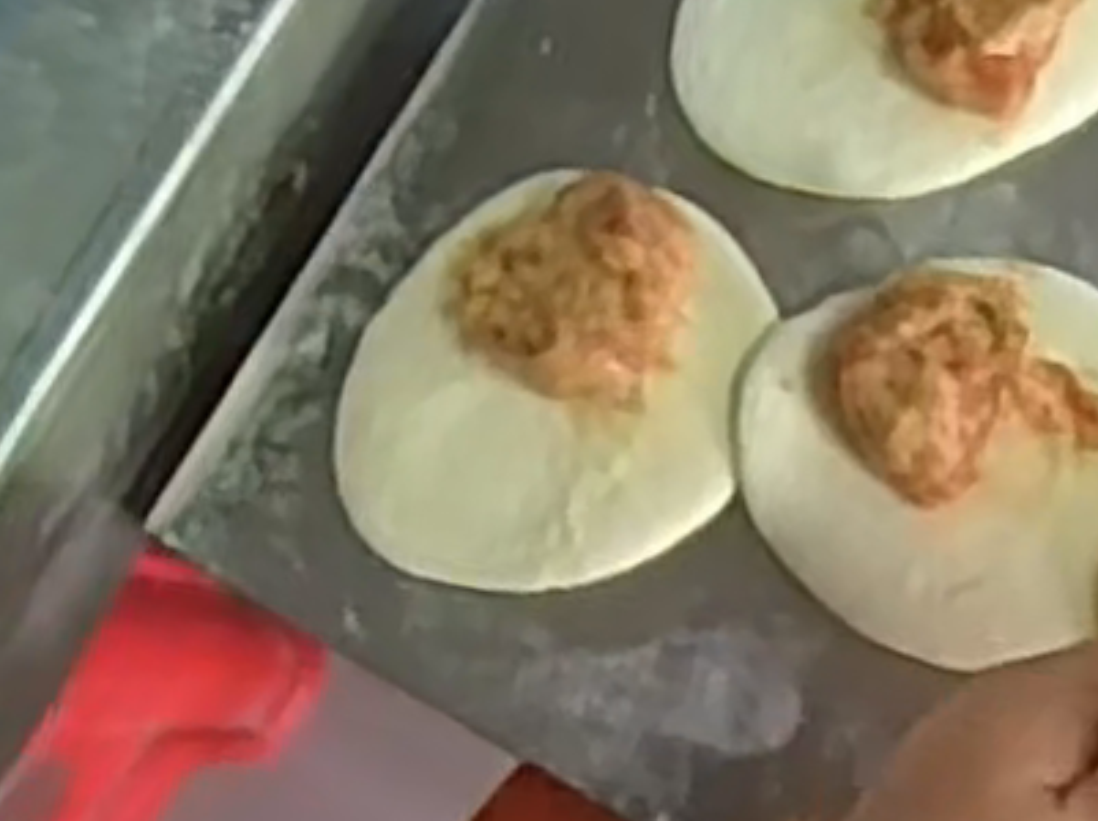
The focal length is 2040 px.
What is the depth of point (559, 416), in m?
0.415
